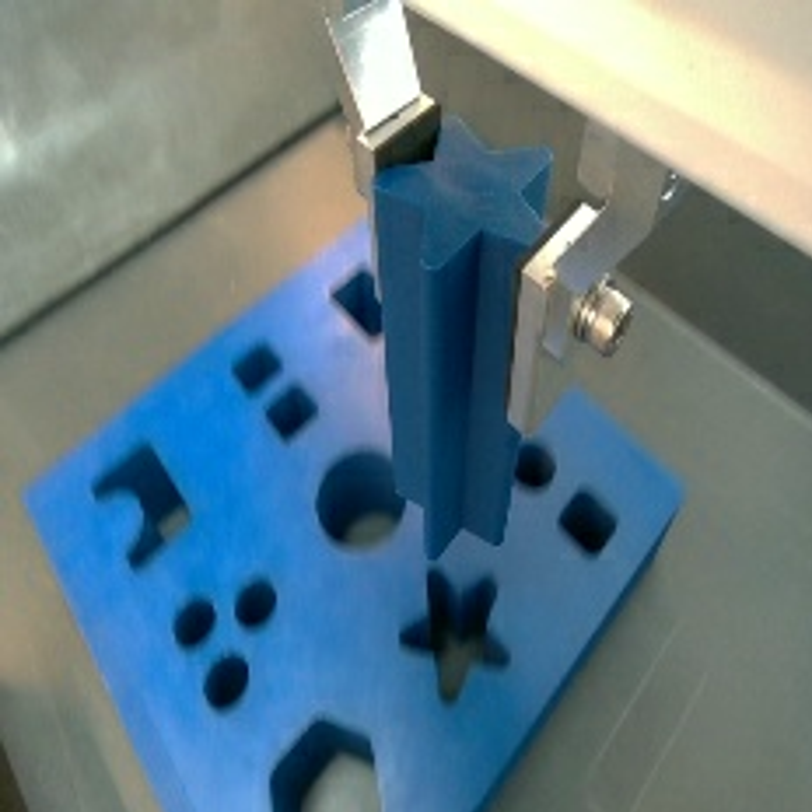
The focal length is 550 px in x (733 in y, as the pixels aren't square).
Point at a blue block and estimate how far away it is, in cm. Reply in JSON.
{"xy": [236, 575], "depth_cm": 24.2}
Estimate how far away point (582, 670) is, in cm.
27.0
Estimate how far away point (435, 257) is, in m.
0.111
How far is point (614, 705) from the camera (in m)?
0.262
